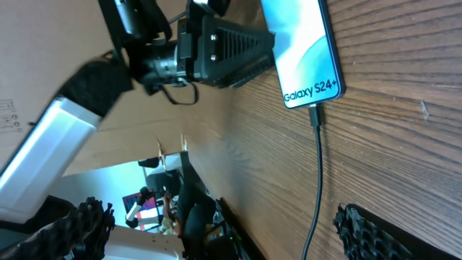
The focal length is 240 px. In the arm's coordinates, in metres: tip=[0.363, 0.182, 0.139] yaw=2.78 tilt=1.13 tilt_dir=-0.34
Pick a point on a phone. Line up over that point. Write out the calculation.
Phone: pixel (297, 19)
Going straight down, the gripper lands at: (438, 140)
Gap right in the image: about -0.142 m
Gap up in the image: about 0.071 m
Image right, in the arm's axes = (cos(yaw), sin(yaw)) = (cos(2.78), sin(2.78)) = (-0.935, 0.354)
Image up, in the arm's axes = (-sin(yaw), cos(yaw)) = (-0.354, -0.935)
Move = gap right * image right + gap up * image up = -0.142 * (-0.935, 0.354) + 0.071 * (-0.354, -0.935) = (0.108, -0.117) m
New position = tip + move = (0.363, 0.182) + (0.108, -0.117) = (0.471, 0.065) m
Length of the move = sqrt(0.108^2 + (-0.117)^2) = 0.159 m
Lined up to begin with (within 0.02 m)? 0.159 >= 0.02, so no
